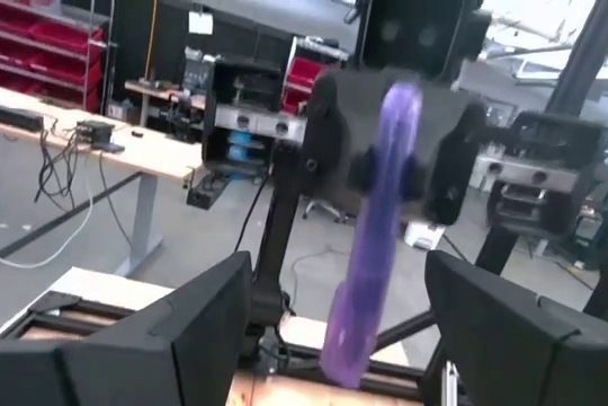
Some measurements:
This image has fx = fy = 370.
the purple marker at 373,248 vertical alignment error from the tool axis, hand camera (centimeters; positive means down) ... -1
the purple marker at 373,248 depth (centimeters) ... 10
